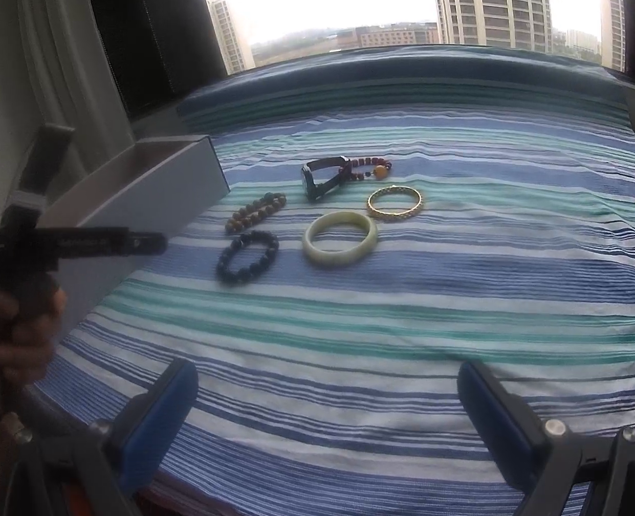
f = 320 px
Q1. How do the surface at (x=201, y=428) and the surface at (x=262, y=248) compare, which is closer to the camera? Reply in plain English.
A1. Should be the surface at (x=201, y=428).

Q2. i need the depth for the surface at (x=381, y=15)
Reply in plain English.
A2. Close to 25.8 in.

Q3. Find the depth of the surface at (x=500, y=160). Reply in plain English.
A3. Roughly 15.6 in from the viewpoint.

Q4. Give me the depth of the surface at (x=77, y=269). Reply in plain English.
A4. 12.4 in from the camera.

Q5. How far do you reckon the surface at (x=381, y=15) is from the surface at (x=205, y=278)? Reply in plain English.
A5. Looks like 31.7 in.

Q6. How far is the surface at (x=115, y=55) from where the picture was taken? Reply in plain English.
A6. About 31.7 in.

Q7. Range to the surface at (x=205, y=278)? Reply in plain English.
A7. Estimated at 13.2 in.

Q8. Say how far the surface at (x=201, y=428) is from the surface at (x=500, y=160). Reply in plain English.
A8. Looks like 19.3 in.

